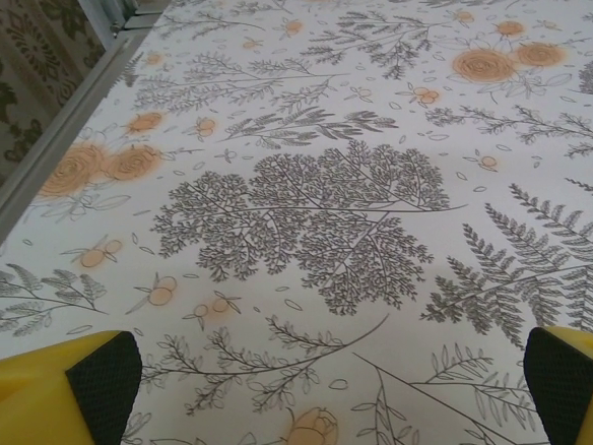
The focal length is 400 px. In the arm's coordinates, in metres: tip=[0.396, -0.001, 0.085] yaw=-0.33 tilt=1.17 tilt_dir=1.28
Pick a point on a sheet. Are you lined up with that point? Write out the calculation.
Sheet: at (334, 190)
Going straight down, the gripper lands at: (346, 418)
Gap right in the image ≈ -0.001 m
Gap up in the image ≈ 0.112 m
Image right, in the arm's axes = (cos(yaw), sin(yaw)) = (cos(-0.33), sin(-0.33)) = (0.946, -0.324)
Image up, in the arm's axes = (-sin(yaw), cos(yaw)) = (0.324, 0.946)
Move = gap right × image right + gap up × image up = -0.001 × (0.946, -0.324) + 0.112 × (0.324, 0.946) = (0.035, 0.106) m
New position = tip + move = (0.396, -0.001) + (0.035, 0.106) = (0.431, 0.105) m
Distance to move = √(0.035² + 0.106²) = 0.112 m
Lined up (within 0.02 m)? 0.112 ≥ 0.02, so no
